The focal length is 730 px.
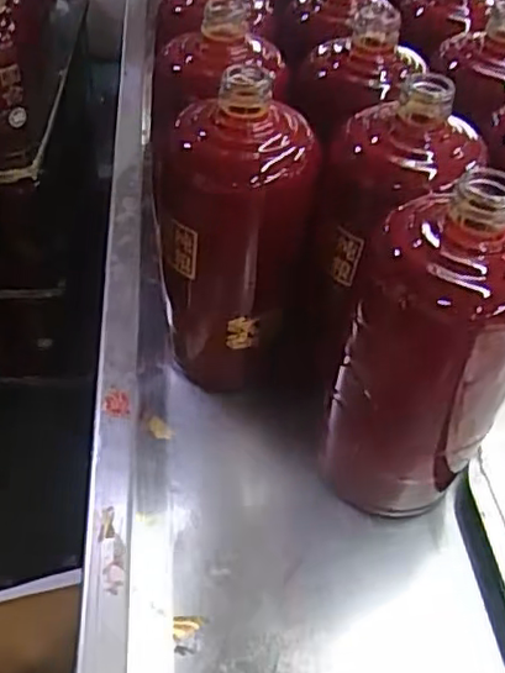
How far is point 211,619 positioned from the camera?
0.36 meters

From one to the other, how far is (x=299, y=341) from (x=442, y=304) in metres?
0.13

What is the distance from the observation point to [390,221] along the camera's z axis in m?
0.33

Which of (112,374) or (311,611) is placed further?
(112,374)

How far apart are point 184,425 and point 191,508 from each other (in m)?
0.06

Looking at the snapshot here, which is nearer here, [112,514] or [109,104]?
[112,514]

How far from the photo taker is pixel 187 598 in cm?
36.7

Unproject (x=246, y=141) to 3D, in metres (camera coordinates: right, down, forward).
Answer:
(-0.003, -0.096, 0.357)

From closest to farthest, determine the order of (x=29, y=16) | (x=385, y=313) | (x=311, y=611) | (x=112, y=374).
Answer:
(x=385, y=313) → (x=311, y=611) → (x=112, y=374) → (x=29, y=16)

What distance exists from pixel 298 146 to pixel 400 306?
104mm

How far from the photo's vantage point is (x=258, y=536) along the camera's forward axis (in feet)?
1.29

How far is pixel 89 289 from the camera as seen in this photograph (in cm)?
115.5

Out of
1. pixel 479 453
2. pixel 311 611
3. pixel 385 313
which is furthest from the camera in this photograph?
pixel 479 453

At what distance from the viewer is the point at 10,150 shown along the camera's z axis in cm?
93.1

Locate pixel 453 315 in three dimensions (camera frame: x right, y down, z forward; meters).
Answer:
(0.084, -0.009, 0.314)

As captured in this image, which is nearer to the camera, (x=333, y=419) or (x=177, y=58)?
(x=333, y=419)

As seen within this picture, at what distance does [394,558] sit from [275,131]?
0.765ft

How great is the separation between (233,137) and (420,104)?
3.72 inches

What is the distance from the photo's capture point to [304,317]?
0.42 metres

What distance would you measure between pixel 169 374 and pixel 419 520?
171 mm

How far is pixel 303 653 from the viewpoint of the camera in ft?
1.16

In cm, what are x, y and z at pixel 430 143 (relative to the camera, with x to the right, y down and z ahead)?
(8.8, -9.6, 36.7)

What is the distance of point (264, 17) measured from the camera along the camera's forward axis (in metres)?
0.51
